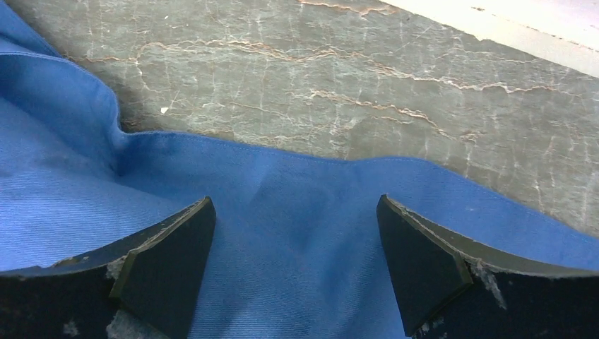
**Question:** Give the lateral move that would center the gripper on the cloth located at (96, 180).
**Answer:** left 9.8 cm

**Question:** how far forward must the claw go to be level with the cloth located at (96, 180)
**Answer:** approx. 0.9 cm

